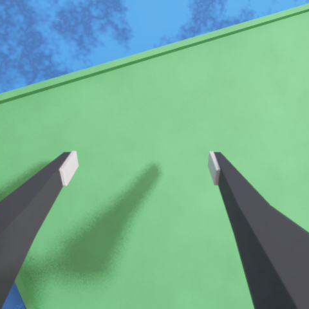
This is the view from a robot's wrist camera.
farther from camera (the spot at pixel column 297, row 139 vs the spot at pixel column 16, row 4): The spot at pixel column 297, row 139.
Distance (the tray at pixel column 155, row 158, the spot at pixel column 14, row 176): 0.096 metres.
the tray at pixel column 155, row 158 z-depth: 0.188 metres.
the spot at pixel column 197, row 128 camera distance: 0.193 metres.
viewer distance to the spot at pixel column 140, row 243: 0.189 metres.
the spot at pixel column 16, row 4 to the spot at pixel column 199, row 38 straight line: 0.125 metres.
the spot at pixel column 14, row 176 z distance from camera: 0.175 metres.
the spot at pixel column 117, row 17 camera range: 0.184 metres.
